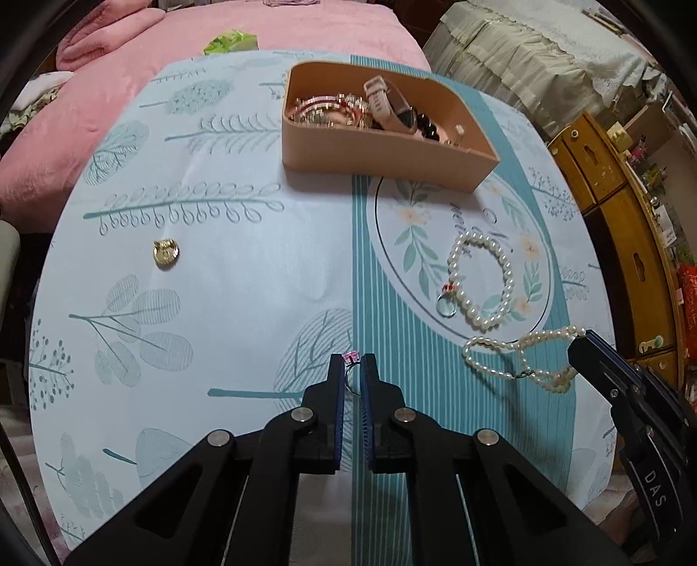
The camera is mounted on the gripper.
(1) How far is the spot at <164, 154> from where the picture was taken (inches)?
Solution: 7.0 inches.
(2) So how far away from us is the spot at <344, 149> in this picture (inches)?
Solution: 6.8 inches.
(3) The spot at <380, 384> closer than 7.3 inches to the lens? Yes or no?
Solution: Yes.
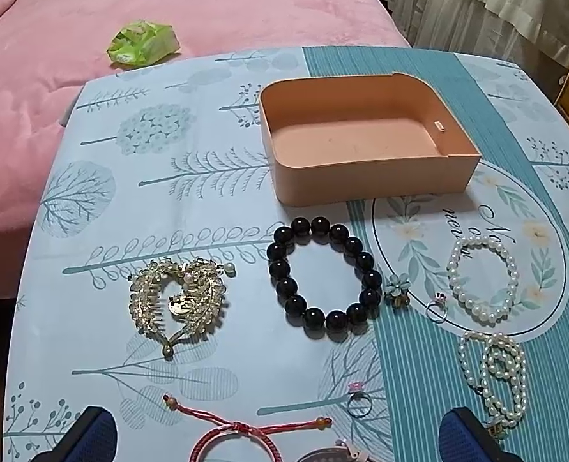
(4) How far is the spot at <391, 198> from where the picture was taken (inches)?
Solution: 13.4 inches.
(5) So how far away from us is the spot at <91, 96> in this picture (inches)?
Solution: 18.0 inches.
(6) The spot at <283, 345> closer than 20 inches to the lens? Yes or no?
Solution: Yes.
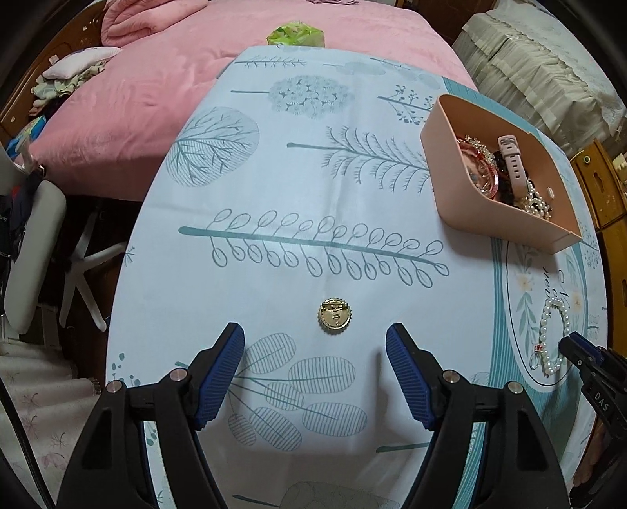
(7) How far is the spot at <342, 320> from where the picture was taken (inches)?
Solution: 5.5 inches.
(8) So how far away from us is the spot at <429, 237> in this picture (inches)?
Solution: 6.4 inches.
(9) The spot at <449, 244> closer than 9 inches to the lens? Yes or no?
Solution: Yes.
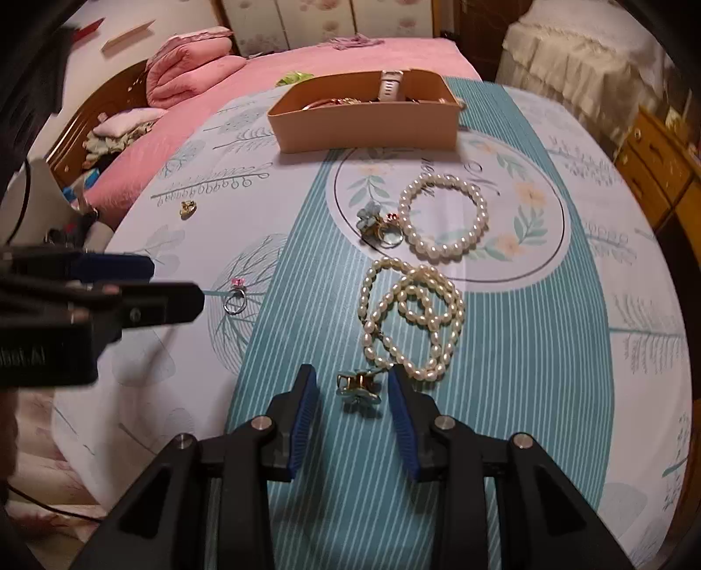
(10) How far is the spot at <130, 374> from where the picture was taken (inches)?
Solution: 5.9 inches.
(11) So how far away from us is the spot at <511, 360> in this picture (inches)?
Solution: 4.9 inches.
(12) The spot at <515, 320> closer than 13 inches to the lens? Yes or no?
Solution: Yes.
